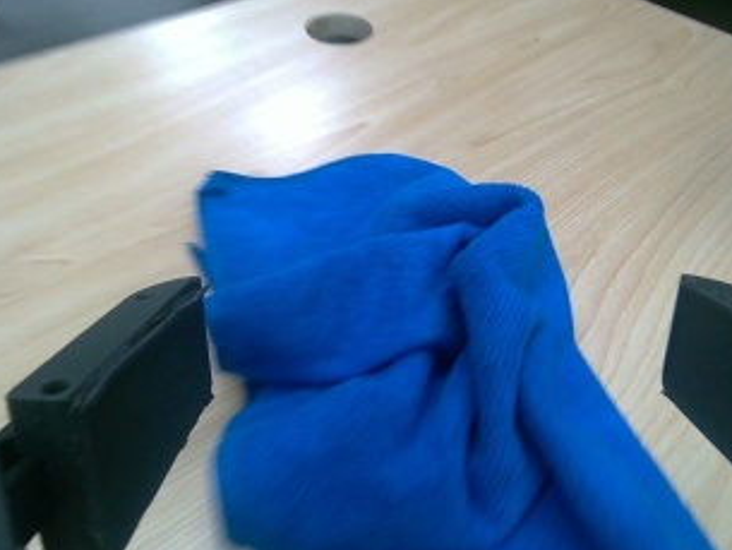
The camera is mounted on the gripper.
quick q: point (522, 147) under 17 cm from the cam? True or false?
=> false
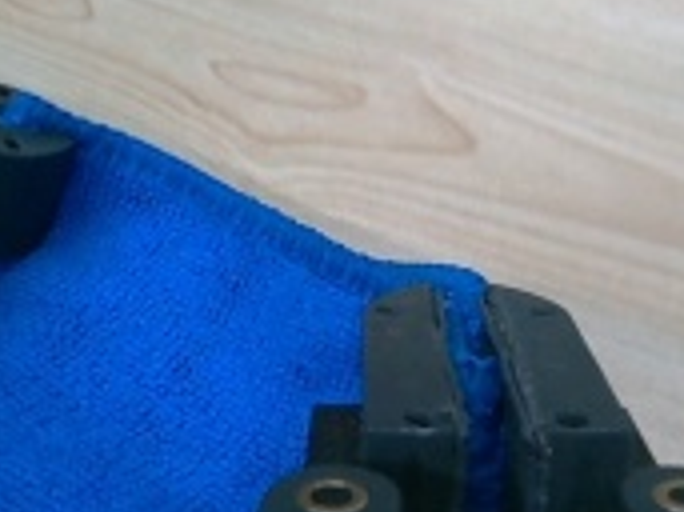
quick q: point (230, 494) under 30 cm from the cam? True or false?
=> true
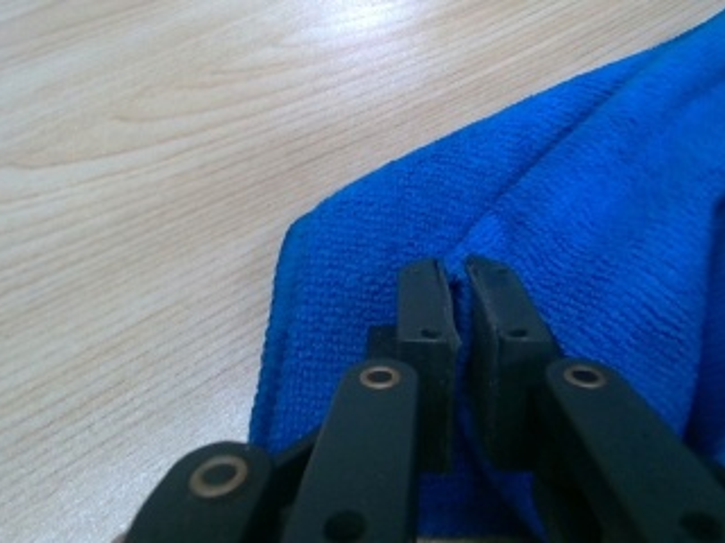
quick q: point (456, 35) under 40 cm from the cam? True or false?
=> true
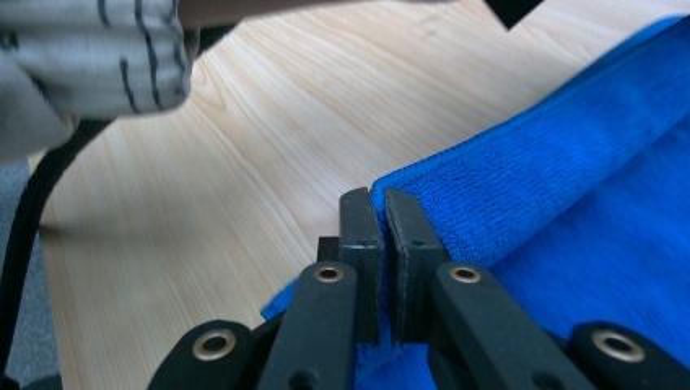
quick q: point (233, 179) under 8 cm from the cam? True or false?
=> false
